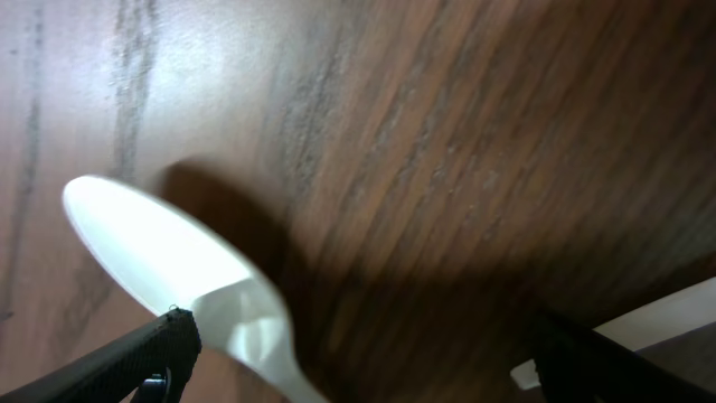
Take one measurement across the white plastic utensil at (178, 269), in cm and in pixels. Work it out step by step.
True span ≈ 6.8 cm
Opposite edges: (64, 190), (292, 348)
Apparent span = √((292 − 64)² + (348 − 190)²) = 277 px
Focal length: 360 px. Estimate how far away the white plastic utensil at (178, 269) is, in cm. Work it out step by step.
Depth = focal length × true span ÷ apparent span = 360 × 6.8 ÷ 277 = 8.8 cm
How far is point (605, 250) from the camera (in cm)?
8.5
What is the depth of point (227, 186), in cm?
8.7
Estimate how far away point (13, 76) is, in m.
0.083
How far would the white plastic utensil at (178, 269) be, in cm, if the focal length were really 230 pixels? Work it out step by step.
Depth = focal length × true span ÷ apparent span = 230 × 6.8 ÷ 277 = 5.6 cm
